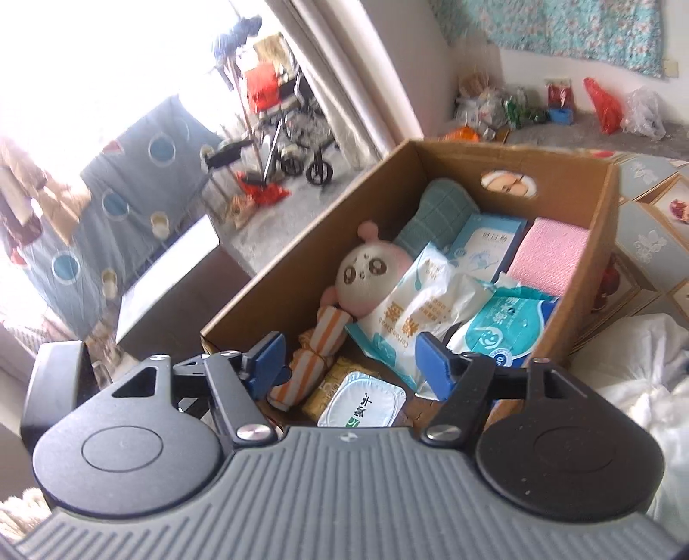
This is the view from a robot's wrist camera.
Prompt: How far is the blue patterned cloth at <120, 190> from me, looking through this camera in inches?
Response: 70.6

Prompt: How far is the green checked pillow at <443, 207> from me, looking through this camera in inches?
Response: 15.7

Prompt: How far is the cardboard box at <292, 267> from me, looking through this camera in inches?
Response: 14.2

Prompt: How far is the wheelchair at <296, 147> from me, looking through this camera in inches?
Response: 82.7

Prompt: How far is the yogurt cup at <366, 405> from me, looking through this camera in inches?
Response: 10.0

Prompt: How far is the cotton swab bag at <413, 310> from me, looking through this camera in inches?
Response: 12.0

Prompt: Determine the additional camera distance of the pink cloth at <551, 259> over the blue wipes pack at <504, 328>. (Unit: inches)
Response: 2.0

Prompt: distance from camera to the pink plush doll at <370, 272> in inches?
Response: 13.9

